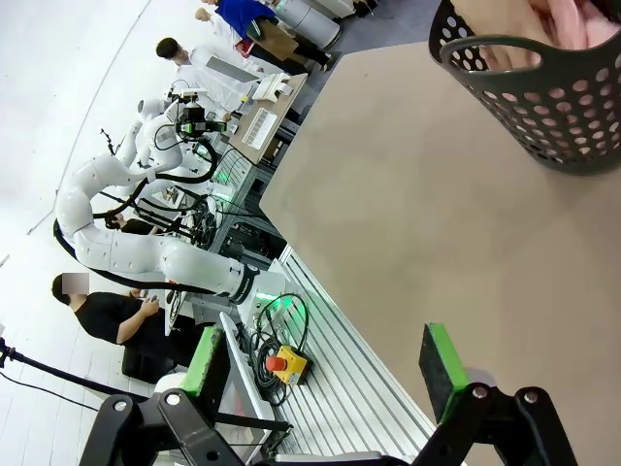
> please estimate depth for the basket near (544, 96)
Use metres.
Roughly 0.230 metres.
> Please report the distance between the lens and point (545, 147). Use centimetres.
That's 31.6 centimetres.
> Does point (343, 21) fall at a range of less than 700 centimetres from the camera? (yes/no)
Yes.
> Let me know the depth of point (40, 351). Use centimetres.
The camera is 217.7 centimetres from point (40, 351).
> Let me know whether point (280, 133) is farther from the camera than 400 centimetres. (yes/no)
No.
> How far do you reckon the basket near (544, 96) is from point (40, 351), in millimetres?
That's roughly 3296 millimetres.
